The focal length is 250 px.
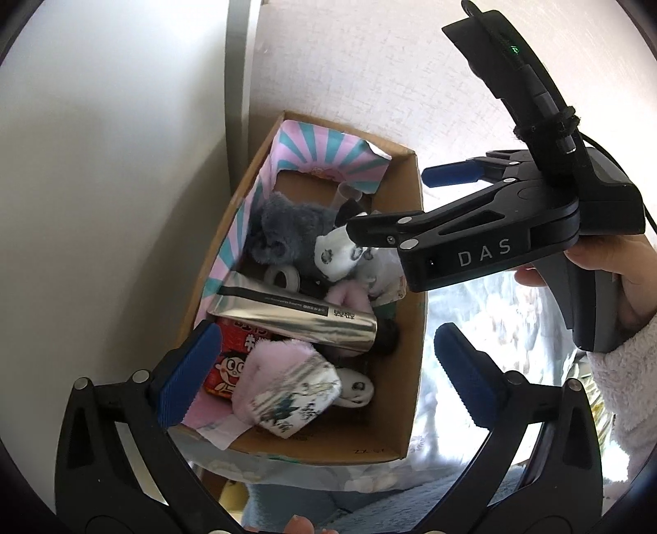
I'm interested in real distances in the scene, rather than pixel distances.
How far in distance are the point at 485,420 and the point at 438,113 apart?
30.8cm

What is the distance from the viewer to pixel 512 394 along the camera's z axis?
0.172 feet

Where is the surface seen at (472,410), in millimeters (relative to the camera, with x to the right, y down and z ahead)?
(49, 51, 64)

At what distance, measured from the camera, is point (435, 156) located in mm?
295

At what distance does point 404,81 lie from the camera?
0.757 ft

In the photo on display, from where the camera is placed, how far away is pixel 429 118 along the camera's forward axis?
25.8cm

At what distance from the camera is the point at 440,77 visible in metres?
0.210

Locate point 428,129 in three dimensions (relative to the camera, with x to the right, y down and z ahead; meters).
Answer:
(0.127, -0.162, 0.269)

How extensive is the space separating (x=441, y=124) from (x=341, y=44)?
0.512 feet

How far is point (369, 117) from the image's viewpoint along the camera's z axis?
0.936 ft

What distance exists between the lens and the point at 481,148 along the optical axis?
0.839 feet

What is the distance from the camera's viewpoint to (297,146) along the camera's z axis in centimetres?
29.0

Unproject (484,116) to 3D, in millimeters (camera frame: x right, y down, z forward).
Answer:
(186, -169, 222)

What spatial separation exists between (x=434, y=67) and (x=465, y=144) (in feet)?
0.347

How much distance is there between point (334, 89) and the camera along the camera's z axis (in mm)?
268
